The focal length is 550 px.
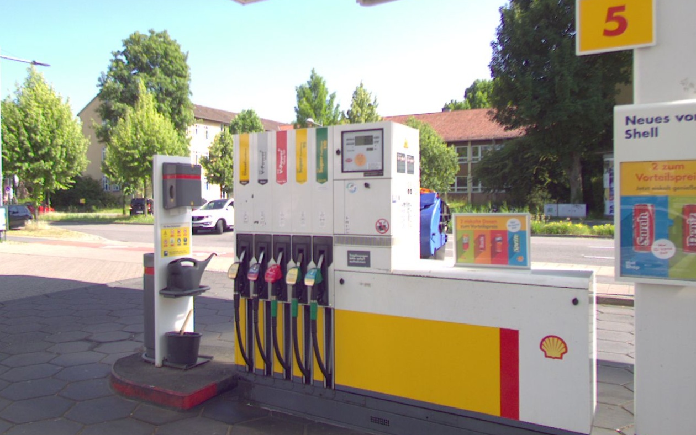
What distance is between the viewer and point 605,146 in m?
43.8

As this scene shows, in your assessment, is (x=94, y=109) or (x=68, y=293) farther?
(x=94, y=109)

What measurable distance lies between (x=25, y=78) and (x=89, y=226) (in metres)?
11.1

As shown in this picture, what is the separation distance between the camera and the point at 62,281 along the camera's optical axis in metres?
9.95

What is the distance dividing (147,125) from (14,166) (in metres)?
9.52

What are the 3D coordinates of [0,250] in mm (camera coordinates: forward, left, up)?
(16500, 11190, -1070)

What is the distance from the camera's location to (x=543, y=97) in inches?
1401

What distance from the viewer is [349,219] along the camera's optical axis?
356 centimetres

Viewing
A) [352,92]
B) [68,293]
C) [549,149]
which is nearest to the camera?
[68,293]

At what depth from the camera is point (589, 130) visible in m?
38.4

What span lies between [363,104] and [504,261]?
3363cm

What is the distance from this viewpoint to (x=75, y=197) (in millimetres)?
61169

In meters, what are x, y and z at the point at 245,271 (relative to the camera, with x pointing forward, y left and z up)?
(10.82, 2.04, -1.05)

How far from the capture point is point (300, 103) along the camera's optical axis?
185 feet

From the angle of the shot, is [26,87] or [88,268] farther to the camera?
[26,87]

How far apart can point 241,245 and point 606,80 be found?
37159 mm

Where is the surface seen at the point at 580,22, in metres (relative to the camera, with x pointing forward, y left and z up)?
(2.99, -1.18, 0.98)

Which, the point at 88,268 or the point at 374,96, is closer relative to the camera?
the point at 88,268

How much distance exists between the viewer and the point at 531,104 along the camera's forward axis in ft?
117

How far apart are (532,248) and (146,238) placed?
23924mm

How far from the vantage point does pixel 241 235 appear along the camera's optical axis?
12.9ft

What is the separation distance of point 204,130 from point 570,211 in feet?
174

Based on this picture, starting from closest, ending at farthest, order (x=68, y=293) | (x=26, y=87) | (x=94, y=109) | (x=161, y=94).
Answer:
(x=68, y=293), (x=26, y=87), (x=161, y=94), (x=94, y=109)
